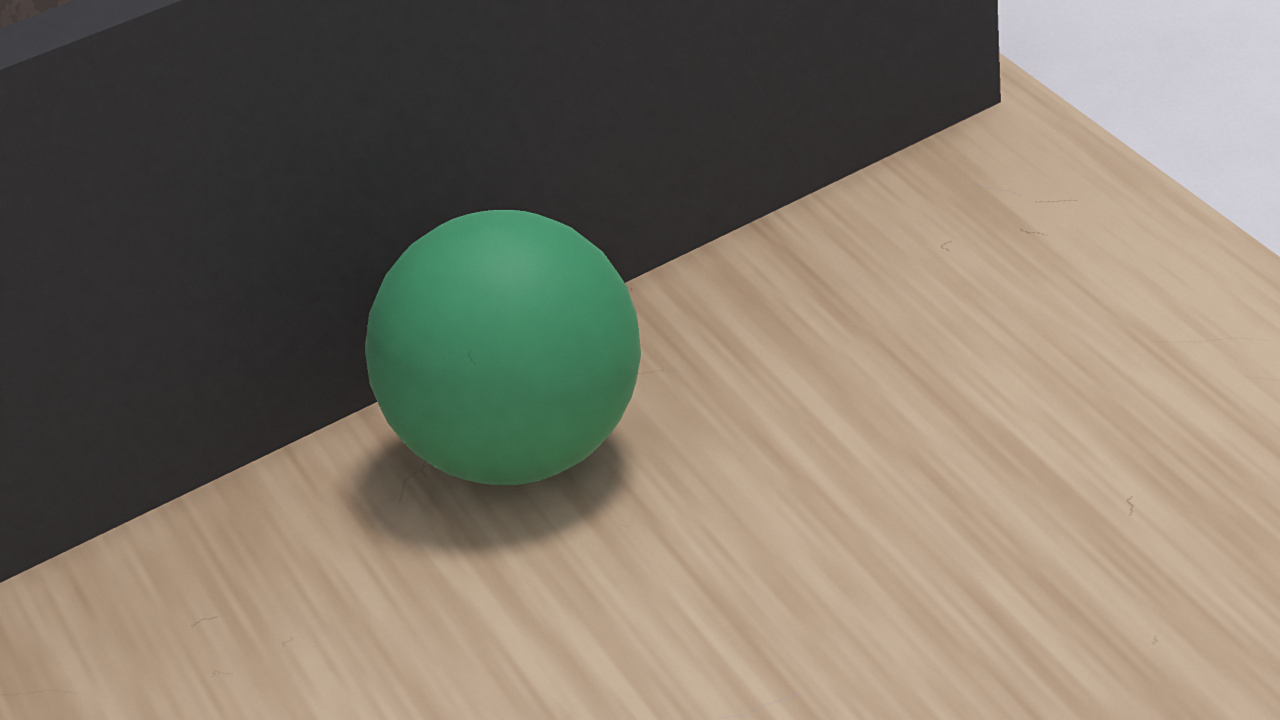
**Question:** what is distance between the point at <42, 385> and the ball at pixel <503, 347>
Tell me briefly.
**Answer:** Estimated: 6.6 cm.

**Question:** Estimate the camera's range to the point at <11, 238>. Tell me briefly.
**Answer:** Roughly 46.2 cm.

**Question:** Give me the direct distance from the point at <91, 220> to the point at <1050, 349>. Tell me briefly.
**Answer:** Best guess: 14.7 cm.

